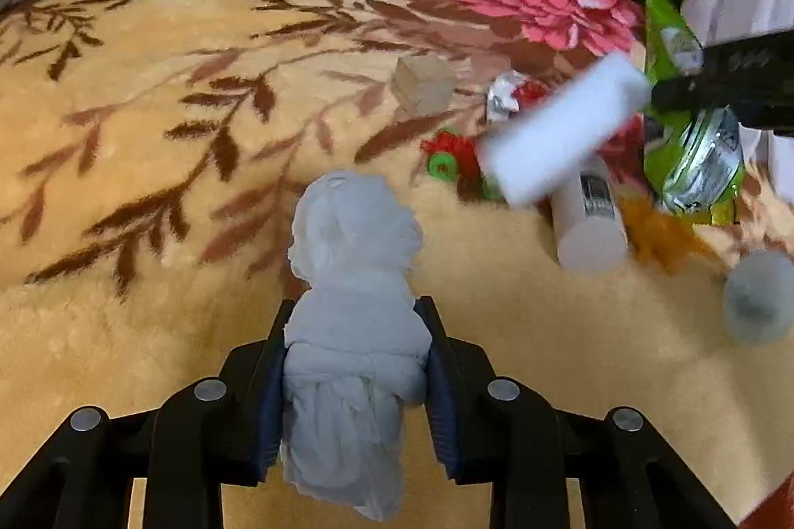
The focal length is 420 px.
A person faces the camera. To push the red-and-silver wrapper toward the crumpled pale tissue wad, which way should they slide it, their left or right?

right

In a left-right flipped copy of this picture, which side would the white tube be on relative to the crumpled pale tissue wad, right or left?

left

If the two were slid sideways, each keeping its distance from the camera, until they overlapped in the picture, which of the white tube or the crumpled pale tissue wad would be on top?

the crumpled pale tissue wad

If y counts upward from the bottom of the image, does min(y of the crumpled pale tissue wad, y of the red-and-silver wrapper) equal the y of the crumpled pale tissue wad?

yes

If I exchange the positions of the white tube and the small tan block at (422, 83), which way does the small tan block at (422, 83) travel in this photo, left or right?

right

Someone behind the camera has a finger on the small tan block at (422, 83). Should I tell them to slide it right or left to reach the white foam block at (561, 128)?

right

